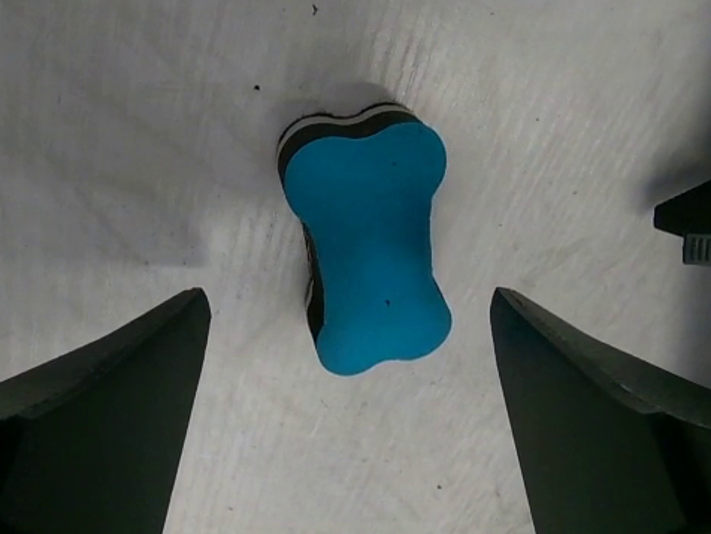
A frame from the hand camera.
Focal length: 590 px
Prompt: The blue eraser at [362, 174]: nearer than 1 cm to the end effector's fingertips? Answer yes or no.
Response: no

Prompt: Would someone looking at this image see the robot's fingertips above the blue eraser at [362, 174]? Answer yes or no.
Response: no

